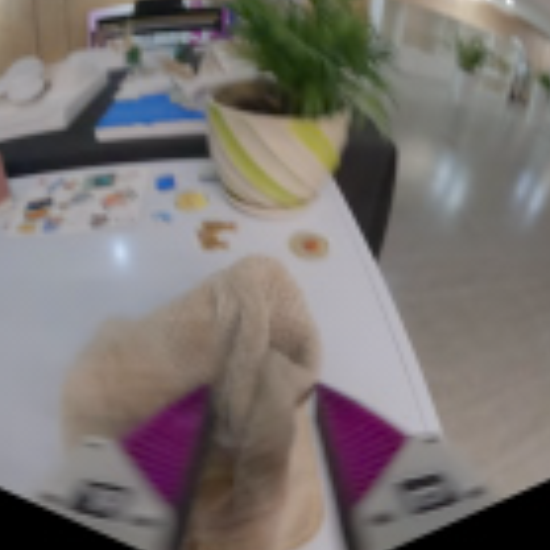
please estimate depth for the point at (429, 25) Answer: 164 inches or so.
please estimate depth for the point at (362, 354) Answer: 13 inches or so.
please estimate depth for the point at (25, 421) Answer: 9 inches or so.
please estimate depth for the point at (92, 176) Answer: 19 inches or so.
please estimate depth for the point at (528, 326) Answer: 55 inches or so.
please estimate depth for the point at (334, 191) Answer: 20 inches or so.
